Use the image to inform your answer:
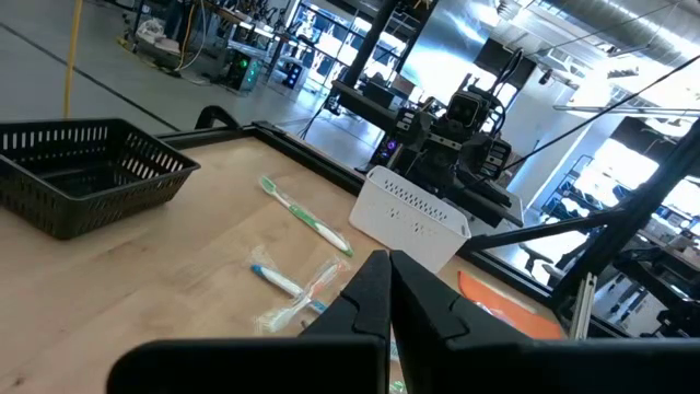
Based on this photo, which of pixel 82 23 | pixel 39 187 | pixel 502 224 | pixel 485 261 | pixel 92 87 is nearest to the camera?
pixel 39 187

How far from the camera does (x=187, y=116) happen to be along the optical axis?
3.057 m

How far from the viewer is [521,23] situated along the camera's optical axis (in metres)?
4.076

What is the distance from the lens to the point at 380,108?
116.6 cm

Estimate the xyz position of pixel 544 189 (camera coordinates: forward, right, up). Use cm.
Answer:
(452.9, 245.7, 13.8)

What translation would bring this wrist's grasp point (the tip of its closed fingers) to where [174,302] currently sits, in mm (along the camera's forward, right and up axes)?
(175, -154, -63)

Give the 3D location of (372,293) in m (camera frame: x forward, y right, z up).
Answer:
(0.075, 0.004, -0.020)

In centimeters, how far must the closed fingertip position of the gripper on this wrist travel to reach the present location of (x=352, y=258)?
39.0

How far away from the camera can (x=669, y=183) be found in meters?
0.615

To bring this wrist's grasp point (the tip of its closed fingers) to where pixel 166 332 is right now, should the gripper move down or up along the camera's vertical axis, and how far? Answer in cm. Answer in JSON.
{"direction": "down", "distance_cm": 7.8}

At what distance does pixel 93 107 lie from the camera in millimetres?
2355

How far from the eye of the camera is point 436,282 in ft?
0.267

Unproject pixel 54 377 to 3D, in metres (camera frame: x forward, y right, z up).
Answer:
(0.199, -0.170, -0.100)

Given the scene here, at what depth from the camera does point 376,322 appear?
6.4 centimetres

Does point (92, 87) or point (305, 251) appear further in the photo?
point (92, 87)

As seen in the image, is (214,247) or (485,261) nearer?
(214,247)

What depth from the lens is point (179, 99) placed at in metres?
3.351

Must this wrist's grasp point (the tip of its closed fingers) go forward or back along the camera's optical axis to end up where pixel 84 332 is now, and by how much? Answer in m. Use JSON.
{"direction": "forward", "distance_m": 0.120}

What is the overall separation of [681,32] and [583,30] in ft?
2.586

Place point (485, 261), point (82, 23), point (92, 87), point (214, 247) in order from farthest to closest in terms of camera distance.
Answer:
point (82, 23) → point (92, 87) → point (485, 261) → point (214, 247)

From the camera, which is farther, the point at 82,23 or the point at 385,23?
the point at 82,23

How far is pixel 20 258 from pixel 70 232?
0.115 feet

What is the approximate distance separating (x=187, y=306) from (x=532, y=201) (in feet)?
16.209

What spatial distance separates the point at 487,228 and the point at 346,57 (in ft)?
12.862

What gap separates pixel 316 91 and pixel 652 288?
4520mm

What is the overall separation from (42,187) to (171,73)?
4280 millimetres

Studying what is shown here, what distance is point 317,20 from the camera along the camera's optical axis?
4.500 metres
